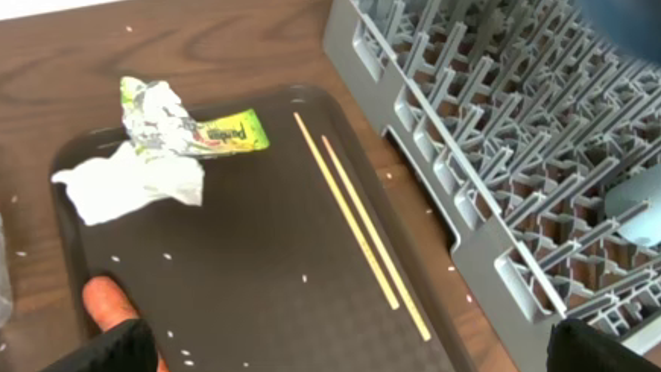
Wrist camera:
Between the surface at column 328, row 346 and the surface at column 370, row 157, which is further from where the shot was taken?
surface at column 370, row 157

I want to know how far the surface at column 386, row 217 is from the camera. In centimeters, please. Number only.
51.3

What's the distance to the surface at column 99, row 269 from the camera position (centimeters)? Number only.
44.8

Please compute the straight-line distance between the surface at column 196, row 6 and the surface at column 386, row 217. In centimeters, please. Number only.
35.9

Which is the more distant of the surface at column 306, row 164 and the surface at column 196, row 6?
surface at column 196, row 6

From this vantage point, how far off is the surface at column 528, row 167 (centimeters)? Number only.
56.3

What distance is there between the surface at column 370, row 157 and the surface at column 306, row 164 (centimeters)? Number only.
7.3

